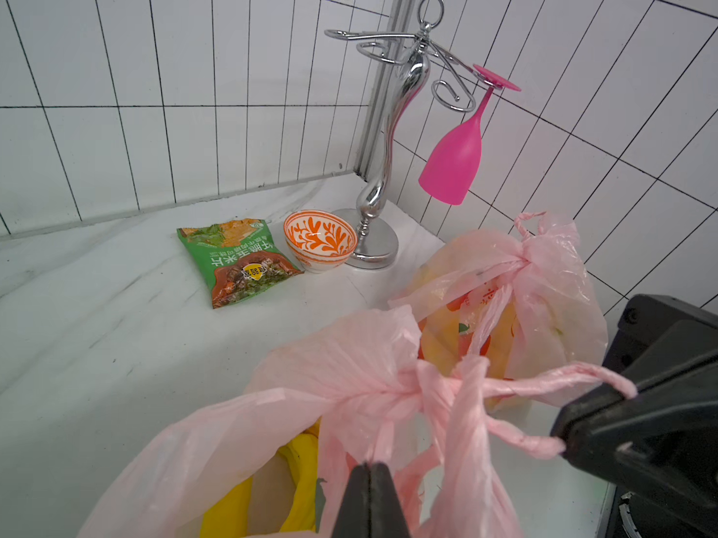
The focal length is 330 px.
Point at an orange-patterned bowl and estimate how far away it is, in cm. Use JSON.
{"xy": [320, 234], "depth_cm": 54.6}
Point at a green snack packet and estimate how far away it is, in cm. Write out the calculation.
Position in the image: (235, 254)
Edges: (200, 269), (271, 236)
Apparent size = √((271 - 200)² + (269 - 236)²) = 78 px
Physical size ≈ 10.9 cm
Depth = focal length · physical size / apparent size = 330 · 10.9 / 78 = 46.1 cm
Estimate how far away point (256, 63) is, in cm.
53.5
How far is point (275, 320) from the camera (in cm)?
43.7
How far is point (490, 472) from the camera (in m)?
0.088
